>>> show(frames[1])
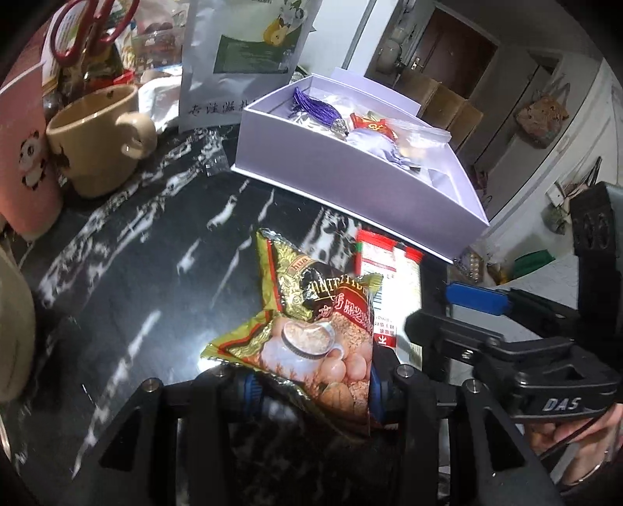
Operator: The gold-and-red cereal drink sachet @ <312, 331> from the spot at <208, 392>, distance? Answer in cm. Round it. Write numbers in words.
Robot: four centimetres
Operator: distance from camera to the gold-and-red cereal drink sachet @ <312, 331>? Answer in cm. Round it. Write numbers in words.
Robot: eight centimetres
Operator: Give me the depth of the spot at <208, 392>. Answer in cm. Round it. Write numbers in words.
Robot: six centimetres
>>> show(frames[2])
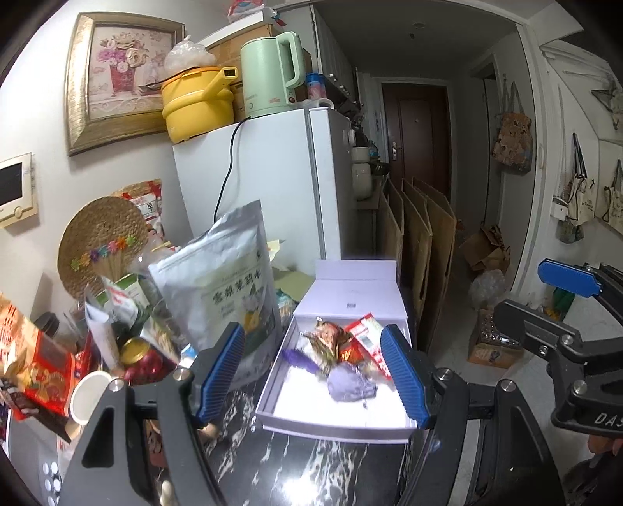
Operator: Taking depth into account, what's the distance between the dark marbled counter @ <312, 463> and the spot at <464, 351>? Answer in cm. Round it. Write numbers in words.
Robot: one hundred twenty-nine centimetres
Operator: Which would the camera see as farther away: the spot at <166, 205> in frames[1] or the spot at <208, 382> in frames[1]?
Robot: the spot at <166, 205> in frames[1]
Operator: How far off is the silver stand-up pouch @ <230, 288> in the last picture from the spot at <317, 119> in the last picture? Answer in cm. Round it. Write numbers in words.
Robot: forty-two centimetres
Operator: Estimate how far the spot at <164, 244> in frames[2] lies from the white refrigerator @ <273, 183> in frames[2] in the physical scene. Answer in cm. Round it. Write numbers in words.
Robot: thirty-two centimetres
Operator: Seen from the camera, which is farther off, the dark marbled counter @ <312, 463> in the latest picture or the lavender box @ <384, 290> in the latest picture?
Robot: the lavender box
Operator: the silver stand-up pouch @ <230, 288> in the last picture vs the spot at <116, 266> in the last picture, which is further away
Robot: the spot at <116, 266> in the last picture
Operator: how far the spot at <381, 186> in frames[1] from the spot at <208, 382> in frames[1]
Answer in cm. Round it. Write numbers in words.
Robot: sixteen centimetres
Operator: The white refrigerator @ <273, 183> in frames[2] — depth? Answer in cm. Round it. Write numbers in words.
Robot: fifty-nine centimetres
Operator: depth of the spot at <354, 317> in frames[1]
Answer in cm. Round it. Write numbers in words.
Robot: eight centimetres
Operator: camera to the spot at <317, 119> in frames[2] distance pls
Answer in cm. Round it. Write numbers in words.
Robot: forty-eight centimetres
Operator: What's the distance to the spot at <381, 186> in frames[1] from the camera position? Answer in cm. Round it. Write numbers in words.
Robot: seventeen centimetres
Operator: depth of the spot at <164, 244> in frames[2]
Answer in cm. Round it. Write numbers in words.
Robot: fifty-two centimetres
